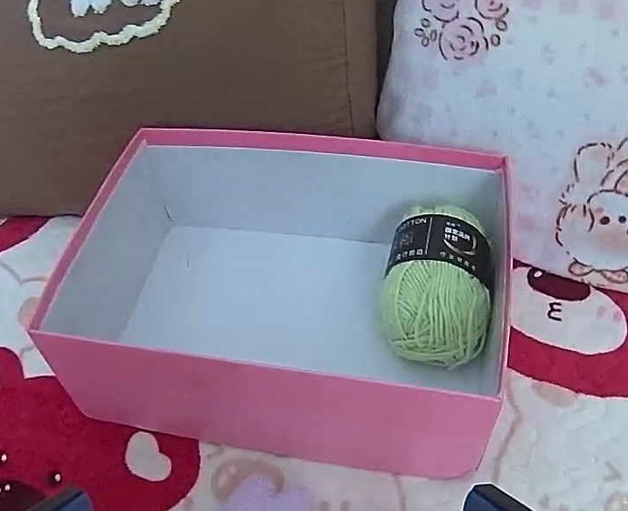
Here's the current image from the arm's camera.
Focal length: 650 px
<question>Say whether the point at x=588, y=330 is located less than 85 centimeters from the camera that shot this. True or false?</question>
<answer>True.</answer>
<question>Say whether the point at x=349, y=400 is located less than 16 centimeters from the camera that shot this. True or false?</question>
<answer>False.</answer>
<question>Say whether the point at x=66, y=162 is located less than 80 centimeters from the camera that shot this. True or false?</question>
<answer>True.</answer>
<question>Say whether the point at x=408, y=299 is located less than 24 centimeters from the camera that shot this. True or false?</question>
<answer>False.</answer>
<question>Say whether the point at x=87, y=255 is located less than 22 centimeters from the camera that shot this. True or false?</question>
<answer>False.</answer>
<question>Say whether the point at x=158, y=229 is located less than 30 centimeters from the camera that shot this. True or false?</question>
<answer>False.</answer>
